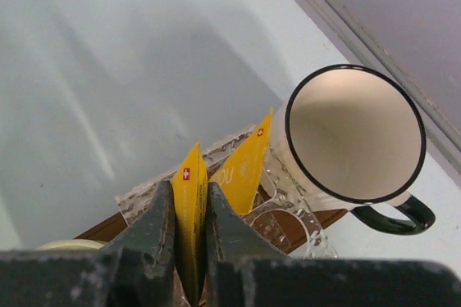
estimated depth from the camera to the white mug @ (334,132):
25.6 cm
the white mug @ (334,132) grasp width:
8.9 cm
